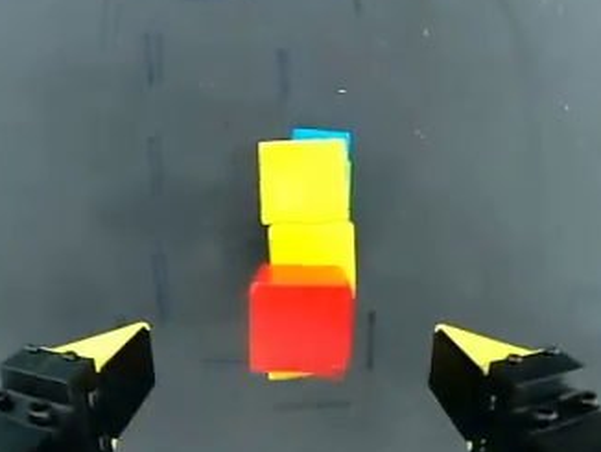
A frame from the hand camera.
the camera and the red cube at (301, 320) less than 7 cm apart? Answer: no
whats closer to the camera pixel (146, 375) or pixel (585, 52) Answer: It looks like pixel (146, 375) is nearer.
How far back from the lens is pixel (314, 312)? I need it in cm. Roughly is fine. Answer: Roughly 11 cm.
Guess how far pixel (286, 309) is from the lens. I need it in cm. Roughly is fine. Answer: Depth: 11 cm.
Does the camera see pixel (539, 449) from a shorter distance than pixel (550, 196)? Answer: yes
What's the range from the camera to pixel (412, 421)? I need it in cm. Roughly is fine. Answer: Pixel (412, 421) sits about 25 cm away.
